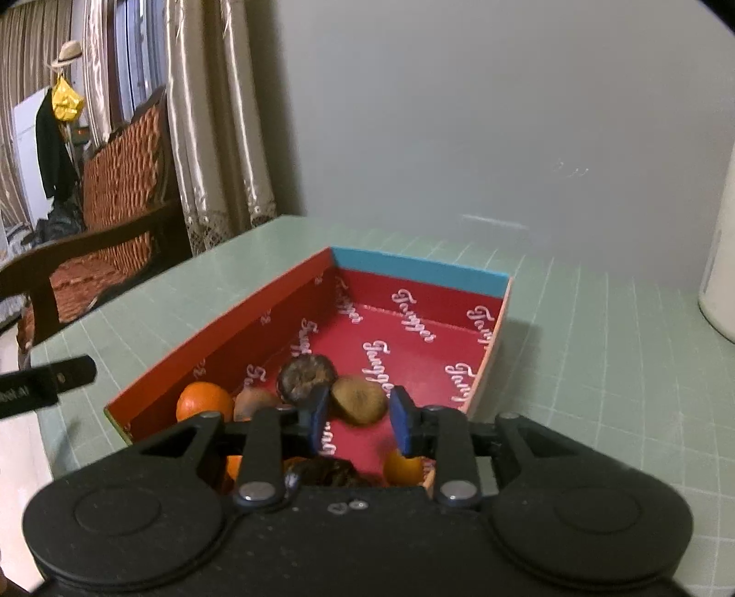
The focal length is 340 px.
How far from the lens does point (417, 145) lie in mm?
484

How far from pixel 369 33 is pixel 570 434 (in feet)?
1.964

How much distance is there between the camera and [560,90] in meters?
0.312

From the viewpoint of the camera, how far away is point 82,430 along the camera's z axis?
7.85 inches

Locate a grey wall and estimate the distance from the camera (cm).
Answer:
(460,138), 43.6 cm

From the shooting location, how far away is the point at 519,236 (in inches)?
17.67

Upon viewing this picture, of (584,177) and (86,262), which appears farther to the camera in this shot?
(86,262)

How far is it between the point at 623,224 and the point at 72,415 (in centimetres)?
64.8

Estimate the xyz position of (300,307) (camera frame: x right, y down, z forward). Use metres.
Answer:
(-0.050, -0.004, 0.291)

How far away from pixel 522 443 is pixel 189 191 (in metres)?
0.748

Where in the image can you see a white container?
(719, 276)

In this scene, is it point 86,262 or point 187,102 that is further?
point 86,262

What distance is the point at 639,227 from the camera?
326mm

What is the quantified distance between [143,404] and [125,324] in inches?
9.24

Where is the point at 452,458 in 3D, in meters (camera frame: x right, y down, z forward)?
(0.021, 0.032, 0.068)

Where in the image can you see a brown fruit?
[359,400]

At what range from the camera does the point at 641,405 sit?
179 mm

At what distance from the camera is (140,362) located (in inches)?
10.94

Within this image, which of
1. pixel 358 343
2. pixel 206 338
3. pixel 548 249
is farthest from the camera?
pixel 548 249

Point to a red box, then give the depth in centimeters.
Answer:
(257, 322), 25.1 centimeters

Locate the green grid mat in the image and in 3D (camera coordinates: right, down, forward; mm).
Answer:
[597, 368], at (189, 45, 220)

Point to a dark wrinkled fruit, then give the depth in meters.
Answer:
(306, 377), 0.211 meters

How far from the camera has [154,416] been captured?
17.7 cm
